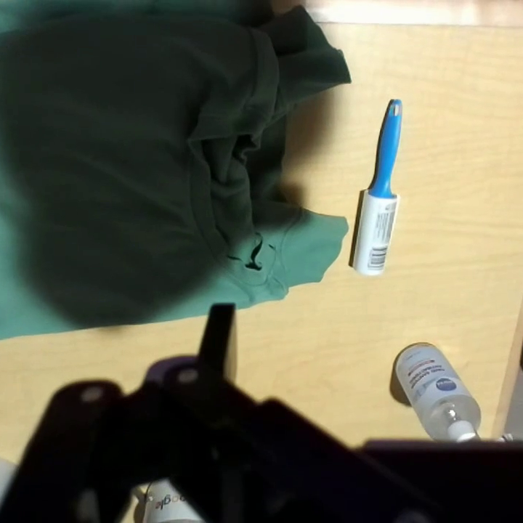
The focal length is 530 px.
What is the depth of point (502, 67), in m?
0.482
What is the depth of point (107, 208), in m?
0.423
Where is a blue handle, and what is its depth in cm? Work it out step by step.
Position in the image: (379, 189)
Endpoints: (380, 197), (391, 100)
Size in pixels = √((391 − 380)² + (197 − 100)²) = 98 px
Physical size ≈ 8.7 cm
Distance = focal length × physical size ÷ size in pixels = 530 × 8.7 ÷ 98 = 47.1 cm
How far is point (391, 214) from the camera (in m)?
0.494
